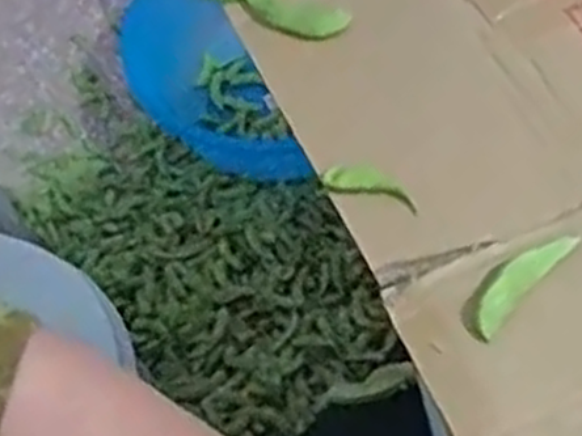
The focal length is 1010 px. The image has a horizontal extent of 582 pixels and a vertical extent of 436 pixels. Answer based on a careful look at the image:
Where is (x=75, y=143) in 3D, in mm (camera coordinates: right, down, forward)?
(-307, -108, 1472)

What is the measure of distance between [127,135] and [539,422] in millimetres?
1140

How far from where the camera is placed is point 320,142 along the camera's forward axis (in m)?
0.462

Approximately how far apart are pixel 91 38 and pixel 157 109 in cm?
24.5

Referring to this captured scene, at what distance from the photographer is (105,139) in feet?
4.817

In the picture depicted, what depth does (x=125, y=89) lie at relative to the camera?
1.493 m

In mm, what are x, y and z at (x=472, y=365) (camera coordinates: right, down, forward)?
(73, 60, 404)

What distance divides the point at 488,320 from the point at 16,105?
1240 millimetres

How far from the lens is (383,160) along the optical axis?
463 mm

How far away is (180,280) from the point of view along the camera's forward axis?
1225mm

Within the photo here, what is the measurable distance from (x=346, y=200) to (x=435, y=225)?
1.62 inches

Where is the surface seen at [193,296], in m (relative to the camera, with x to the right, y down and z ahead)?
(-0.114, 0.092, 1.203)

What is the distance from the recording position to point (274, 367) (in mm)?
1136

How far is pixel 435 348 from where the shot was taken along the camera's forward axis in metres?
0.410

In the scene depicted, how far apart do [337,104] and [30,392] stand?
210 mm

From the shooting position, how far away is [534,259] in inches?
16.55

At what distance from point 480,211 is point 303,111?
9.6cm

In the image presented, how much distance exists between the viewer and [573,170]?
451 mm
